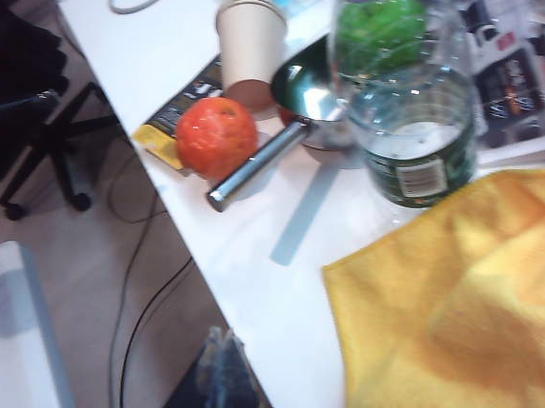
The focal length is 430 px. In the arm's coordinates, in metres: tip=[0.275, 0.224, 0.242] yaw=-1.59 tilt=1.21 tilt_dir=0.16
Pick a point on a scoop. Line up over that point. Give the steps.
Scoop: pixel (303, 105)
Where the gripper would land: below the image
Gap right in the image ≈ -0.038 m
Gap up in the image ≈ 0.258 m
Image right, in the arm's axes = (cos(yaw), sin(yaw)) = (cos(-1.59), sin(-1.59)) = (-0.019, -1.000)
Image up, in the arm's axes = (-sin(yaw), cos(yaw)) = (1.000, -0.019)
Move = gap right × image right + gap up × image up = -0.038 × (-0.019, -1.000) + 0.258 × (1.000, -0.019) = (0.259, 0.033) m
New position = tip + move = (0.275, 0.224) + (0.259, 0.033) = (0.534, 0.257) m
Distance to move = √(0.259² + 0.033²) = 0.261 m
Already lined up (within 0.02 m)? 0.261 ≥ 0.02, so no
